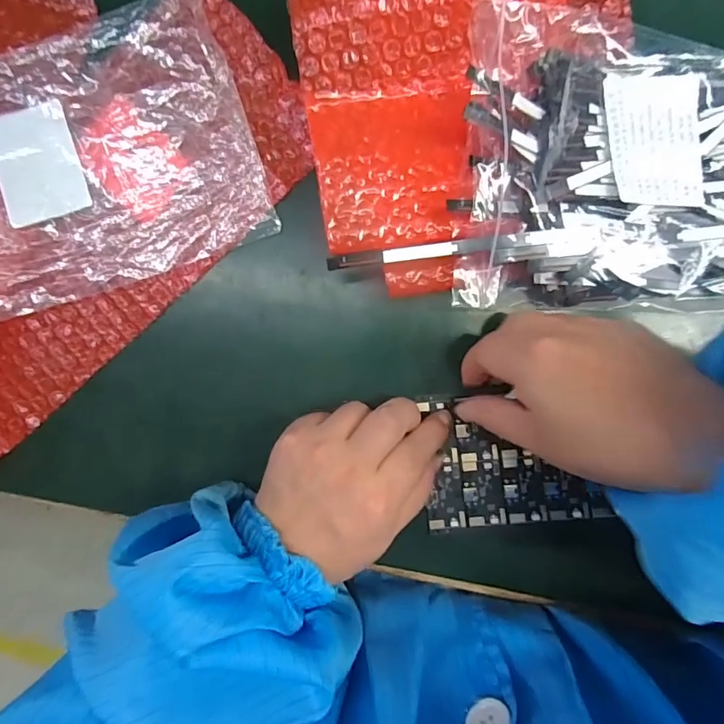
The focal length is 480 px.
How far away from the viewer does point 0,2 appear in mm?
268

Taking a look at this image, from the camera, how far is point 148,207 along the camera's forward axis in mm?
274

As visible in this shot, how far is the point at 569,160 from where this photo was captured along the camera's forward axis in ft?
0.801

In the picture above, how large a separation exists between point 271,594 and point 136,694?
0.220 feet

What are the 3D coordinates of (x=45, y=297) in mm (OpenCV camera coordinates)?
(-189, -39, 270)

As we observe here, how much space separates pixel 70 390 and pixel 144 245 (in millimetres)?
101

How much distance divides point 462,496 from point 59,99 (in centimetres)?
33.5

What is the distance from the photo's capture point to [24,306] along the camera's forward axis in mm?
267

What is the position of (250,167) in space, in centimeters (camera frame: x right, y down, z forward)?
(-6.6, -11.5, 26.8)

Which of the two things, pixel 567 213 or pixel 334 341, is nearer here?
pixel 567 213

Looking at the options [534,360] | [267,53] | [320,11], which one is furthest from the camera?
[267,53]

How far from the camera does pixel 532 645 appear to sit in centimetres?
24.9

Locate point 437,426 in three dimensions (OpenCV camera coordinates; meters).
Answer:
(0.041, 0.034, 0.267)

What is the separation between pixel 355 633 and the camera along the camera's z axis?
10.05 inches

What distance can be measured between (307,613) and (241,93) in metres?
0.290

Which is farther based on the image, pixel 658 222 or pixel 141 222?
pixel 141 222

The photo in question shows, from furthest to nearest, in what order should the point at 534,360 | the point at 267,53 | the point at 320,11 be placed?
the point at 267,53, the point at 320,11, the point at 534,360

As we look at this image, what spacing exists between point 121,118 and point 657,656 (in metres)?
0.414

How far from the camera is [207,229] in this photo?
0.273m

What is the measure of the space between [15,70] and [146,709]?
34.8 cm

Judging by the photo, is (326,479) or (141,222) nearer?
(326,479)

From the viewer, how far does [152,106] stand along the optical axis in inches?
10.38

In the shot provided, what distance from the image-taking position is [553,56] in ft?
0.799
